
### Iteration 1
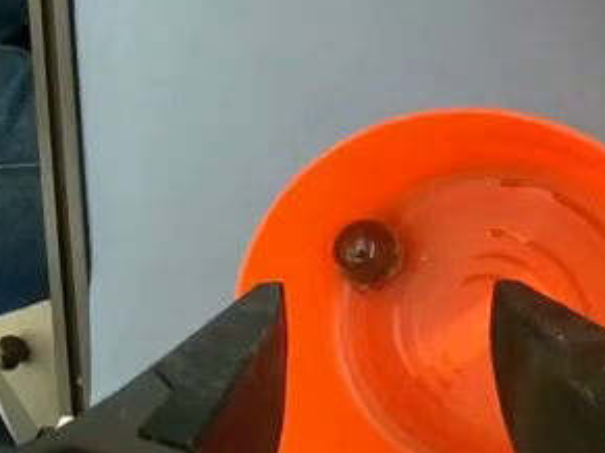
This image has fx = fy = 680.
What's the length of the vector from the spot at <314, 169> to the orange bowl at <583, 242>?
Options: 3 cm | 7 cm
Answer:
7 cm

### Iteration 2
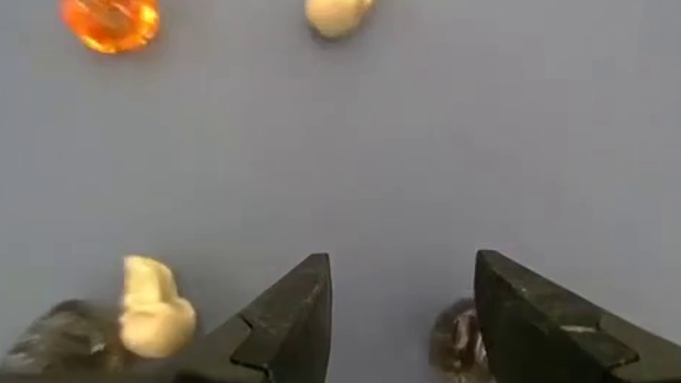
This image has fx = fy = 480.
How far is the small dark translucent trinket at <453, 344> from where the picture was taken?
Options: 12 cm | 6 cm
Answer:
12 cm
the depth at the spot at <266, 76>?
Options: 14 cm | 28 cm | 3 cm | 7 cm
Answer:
14 cm
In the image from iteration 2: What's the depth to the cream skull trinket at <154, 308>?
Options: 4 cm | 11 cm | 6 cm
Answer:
11 cm
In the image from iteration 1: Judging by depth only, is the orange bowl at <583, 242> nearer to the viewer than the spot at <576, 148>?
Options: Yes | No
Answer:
No

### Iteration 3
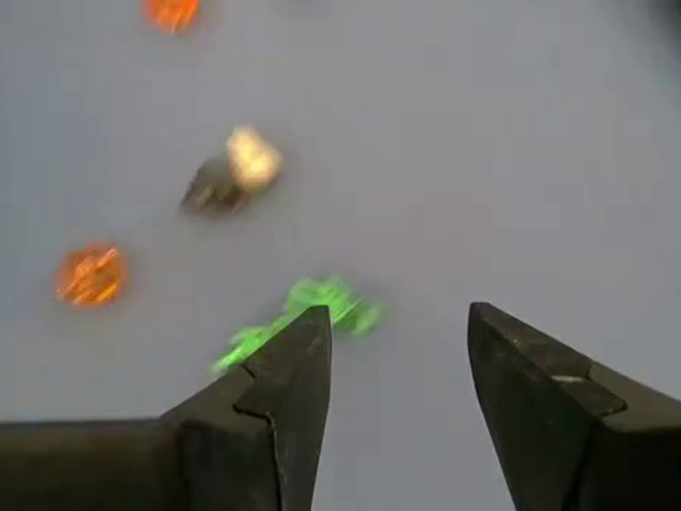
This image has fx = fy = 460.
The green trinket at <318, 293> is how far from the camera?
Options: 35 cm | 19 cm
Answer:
19 cm
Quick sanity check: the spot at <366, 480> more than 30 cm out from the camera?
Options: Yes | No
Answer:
No

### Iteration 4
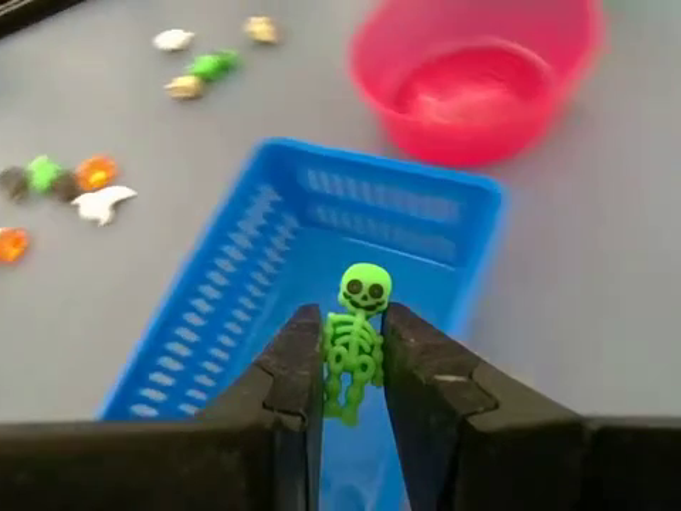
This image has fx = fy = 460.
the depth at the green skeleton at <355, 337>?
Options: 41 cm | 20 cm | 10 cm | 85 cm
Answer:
10 cm
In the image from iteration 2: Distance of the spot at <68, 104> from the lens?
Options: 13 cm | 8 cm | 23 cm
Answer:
13 cm
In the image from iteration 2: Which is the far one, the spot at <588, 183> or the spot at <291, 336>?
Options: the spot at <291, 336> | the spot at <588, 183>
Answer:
the spot at <588, 183>
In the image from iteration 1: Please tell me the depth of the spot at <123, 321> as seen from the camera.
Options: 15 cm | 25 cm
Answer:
25 cm
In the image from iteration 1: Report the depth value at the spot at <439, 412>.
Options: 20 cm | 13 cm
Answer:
20 cm
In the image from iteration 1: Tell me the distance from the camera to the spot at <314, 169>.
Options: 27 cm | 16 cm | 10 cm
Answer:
16 cm
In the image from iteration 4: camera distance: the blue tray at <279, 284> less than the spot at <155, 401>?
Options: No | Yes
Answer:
No
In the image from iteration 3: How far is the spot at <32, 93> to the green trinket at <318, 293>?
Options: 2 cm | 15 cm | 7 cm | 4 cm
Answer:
15 cm
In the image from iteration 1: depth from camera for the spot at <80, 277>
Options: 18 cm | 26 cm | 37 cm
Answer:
26 cm
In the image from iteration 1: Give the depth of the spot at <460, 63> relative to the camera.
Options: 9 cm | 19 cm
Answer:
19 cm
